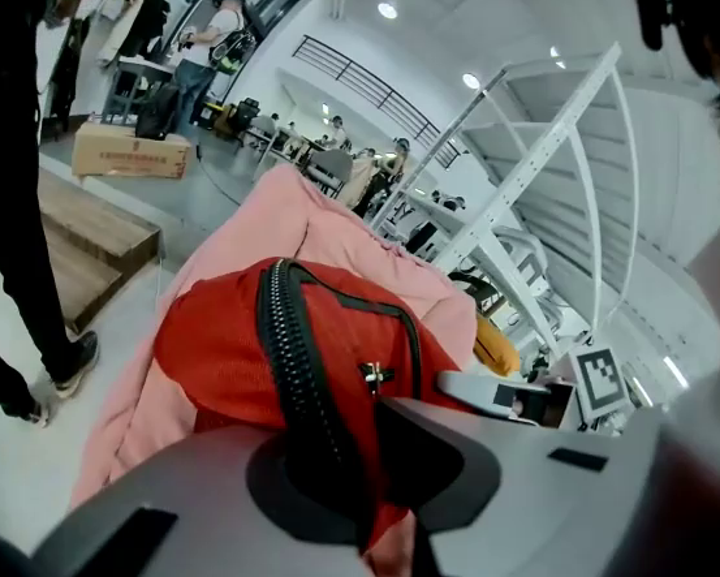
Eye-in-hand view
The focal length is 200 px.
What's the 3D distance pixel column 465, row 228 to pixel column 504, row 358 (m)? The distance is about 0.681 m.
How far from the camera would you say pixel column 517, row 401 is (m)? That's 0.135 m.
Can you tell if pixel column 429, row 140 is closer to the camera than pixel column 504, row 358? no
quick q: pixel column 525, row 163 under 0.2 m from the cam? no
What is the depth value of pixel column 399, row 119 (m)? It's about 4.343 m away.
